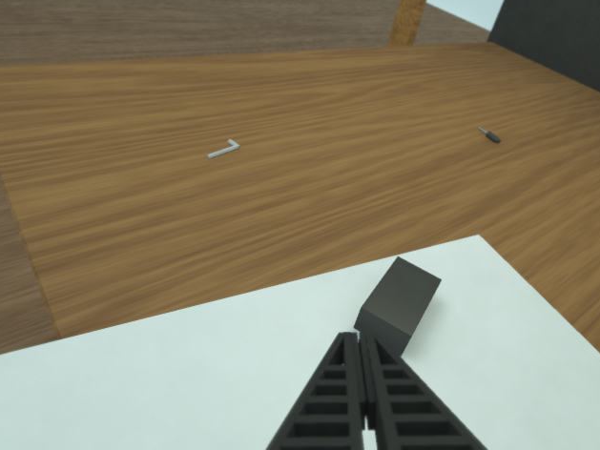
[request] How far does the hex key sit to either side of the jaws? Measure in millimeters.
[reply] Left: 119 millimetres
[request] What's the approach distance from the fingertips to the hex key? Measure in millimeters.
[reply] Around 290 millimetres
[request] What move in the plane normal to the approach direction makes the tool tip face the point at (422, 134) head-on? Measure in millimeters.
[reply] Right: 111 millimetres, up: 79 millimetres
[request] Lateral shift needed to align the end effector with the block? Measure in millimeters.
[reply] Right: 36 millimetres
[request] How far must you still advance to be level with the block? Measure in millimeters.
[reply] Around 126 millimetres
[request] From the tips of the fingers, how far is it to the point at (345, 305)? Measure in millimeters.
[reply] Around 151 millimetres
